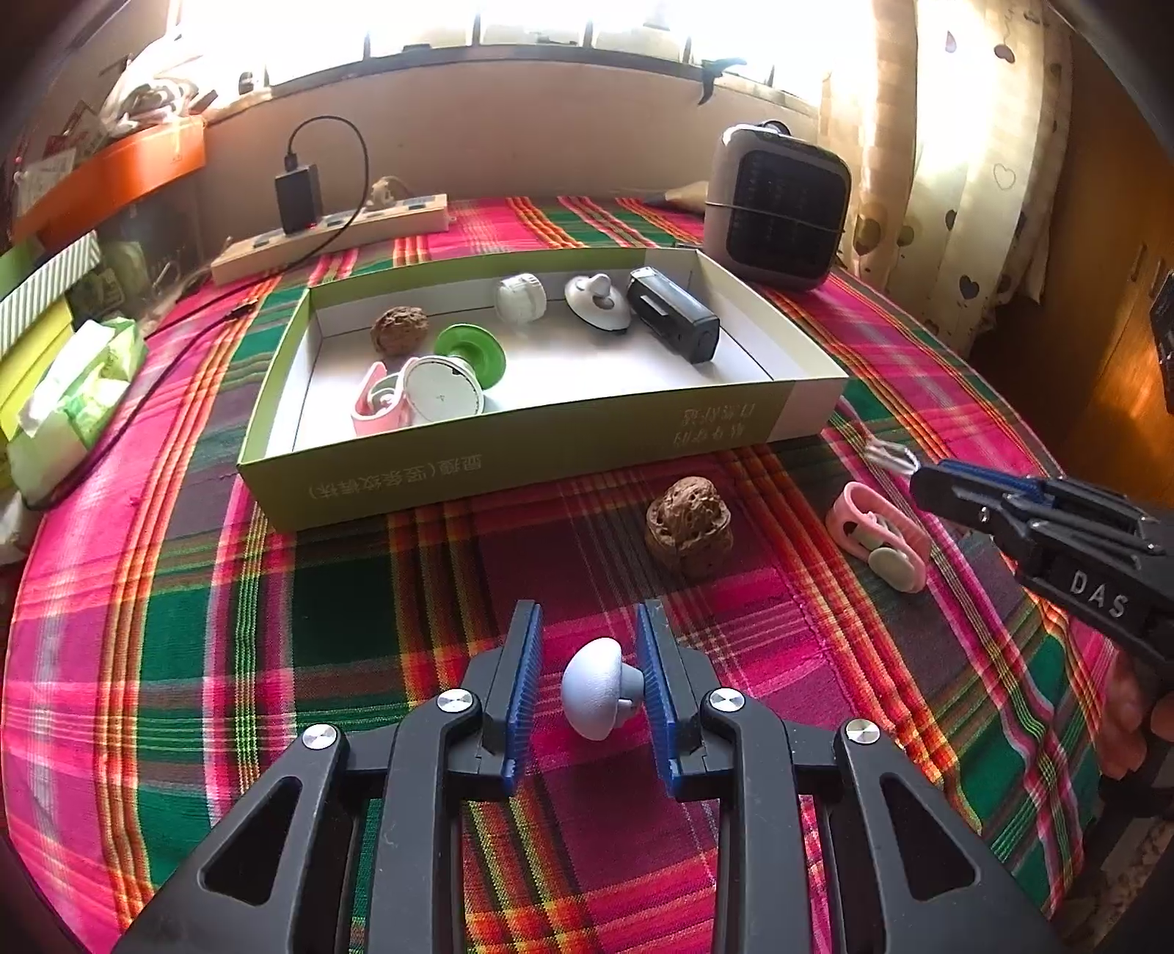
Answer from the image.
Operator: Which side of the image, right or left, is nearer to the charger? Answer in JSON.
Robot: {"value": "left"}
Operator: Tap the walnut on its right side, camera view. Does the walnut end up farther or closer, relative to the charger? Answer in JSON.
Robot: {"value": "closer"}
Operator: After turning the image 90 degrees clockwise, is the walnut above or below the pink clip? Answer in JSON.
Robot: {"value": "above"}
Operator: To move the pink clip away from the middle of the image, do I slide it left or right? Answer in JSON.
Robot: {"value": "right"}
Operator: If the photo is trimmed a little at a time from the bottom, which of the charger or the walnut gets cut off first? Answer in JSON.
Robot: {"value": "the walnut"}
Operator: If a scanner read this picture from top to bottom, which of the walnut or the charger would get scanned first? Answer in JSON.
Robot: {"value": "the charger"}
